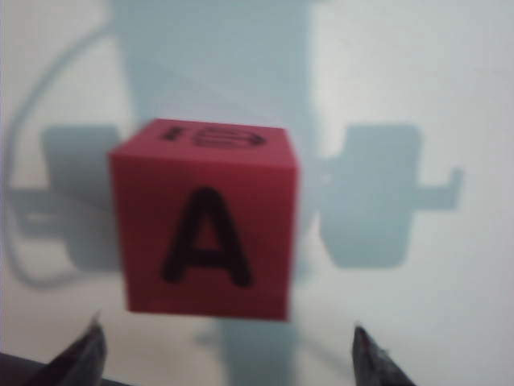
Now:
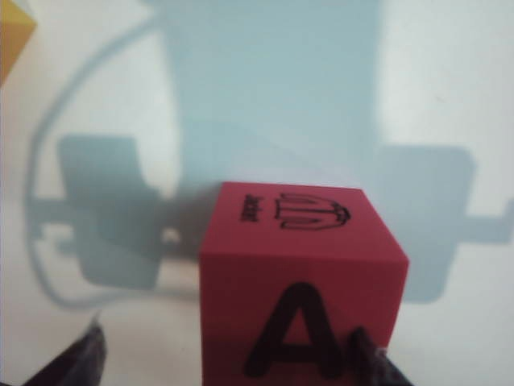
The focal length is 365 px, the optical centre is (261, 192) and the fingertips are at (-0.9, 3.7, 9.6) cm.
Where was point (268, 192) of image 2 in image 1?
[195, 126]
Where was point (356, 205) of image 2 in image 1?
[272, 137]
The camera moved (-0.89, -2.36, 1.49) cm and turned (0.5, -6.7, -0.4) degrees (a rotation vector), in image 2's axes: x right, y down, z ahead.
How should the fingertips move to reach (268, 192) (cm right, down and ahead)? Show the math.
Match in image 1: (195, 126)
Lens distortion: small
With the camera's turn undone = (195, 126) rotated by (-0.5, 6.7, 0.4) degrees = (239, 130)
Shift in y = 130 − 192 = -62 px
Pixels from centre = 130 − 192 = -62 px
Depth = (focal length × move down − pixels from centre × move ahead) / shift = (365 × (-2.36) − (-62) × 1.49) / (-62) = (-861.4 − (-92.38)) / (-62) = -769.02 / (-62) = 12.4 cm
Right of the camera = (x − centre x) × depth / focal length = (268 − 261) × 12.4 / 365 = 0.2 cm
Down from the camera = (y − centre y) × depth / focal length = (192 − 192) × 12.4 / 365 = 0.0 cm
Offset = (right, down, depth) − fingertips = (0.2, 0.0, 12.4) − (-0.9, 3.7, 9.6) = (1.1, -3.7, 2.8) cm
Would the fingertips close on that exact spot? no
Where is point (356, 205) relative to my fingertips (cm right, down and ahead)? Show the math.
Match in image 1: (272, 137)
Lens distortion: small
With the camera's turn undone = (272, 137) rotated by (-0.5, 6.7, 0.4) degrees = (315, 140)
Shift in y = 140 − 205 = -65 px
Pixels from centre = 140 − 192 = -52 px
Depth = (focal length × move down − pixels from centre × move ahead) / shift = (365 × (-2.36) − (-52) × 1.49) / (-65) = (-861.4 − (-77.48)) / (-65) = -783.92 / (-65) = 12.1 cm
Right of the camera = (x − centre x) × depth / focal length = (356 − 261) × 12.1 / 365 = 3.1 cm
Down from the camera = (y − centre y) × depth / focal length = (205 − 192) × 12.1 / 365 = 0.4 cm
Offset = (right, down, depth) − fingertips = (3.1, 0.4, 12.1) − (-0.9, 3.7, 9.6) = (4.0, -3.3, 2.5) cm
Would the fingertips close on that exact spot? no
